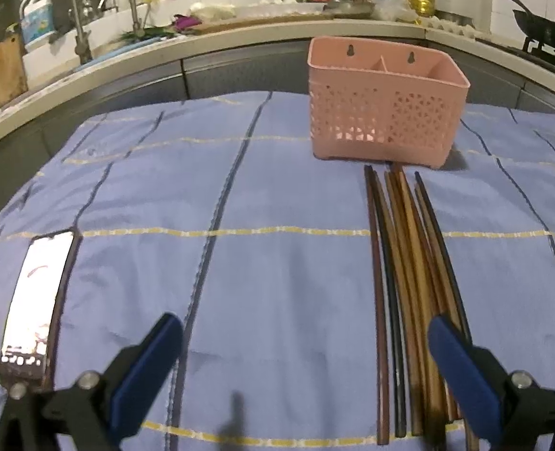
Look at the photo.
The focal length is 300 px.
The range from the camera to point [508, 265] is 195 mm.
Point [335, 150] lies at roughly 302 mm from the camera.
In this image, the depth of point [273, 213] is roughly 255 mm.
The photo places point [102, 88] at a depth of 530 mm.
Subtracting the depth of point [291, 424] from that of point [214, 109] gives 293 mm.
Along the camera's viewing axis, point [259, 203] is 264 mm out.
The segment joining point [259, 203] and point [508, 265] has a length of 230 mm.
